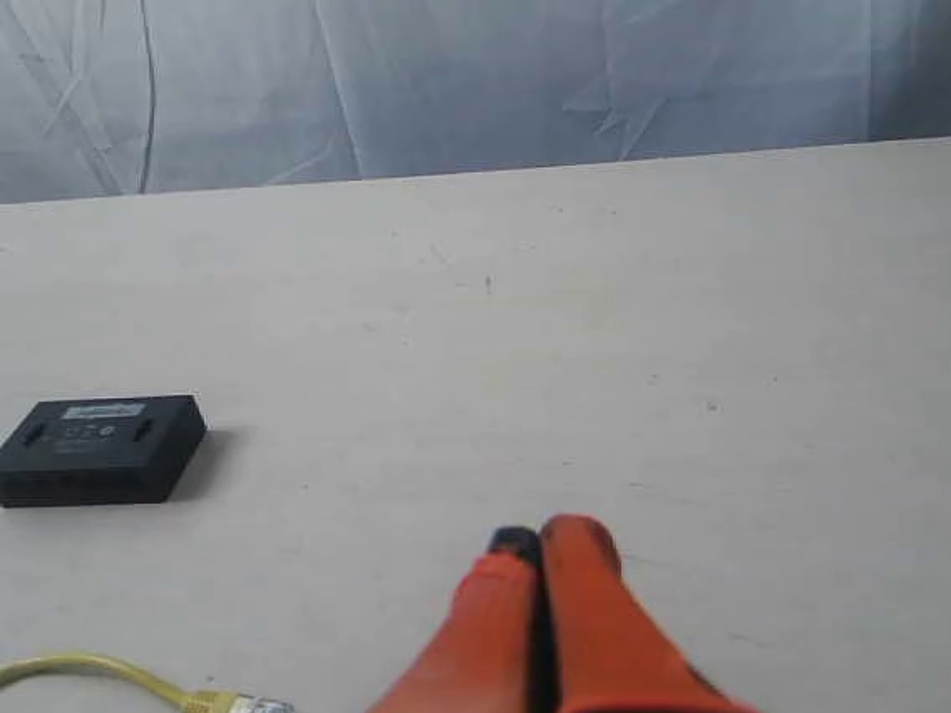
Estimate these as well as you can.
How far across, left or right, is the black network box near column 102, row 446 from the jaws?

Left 0.200 m.

Is the black network box near column 102, row 446 beyond where the jaws end up after a 0.1 m advance along their pointing direction? Write 1 for yes and 0 for no.

1

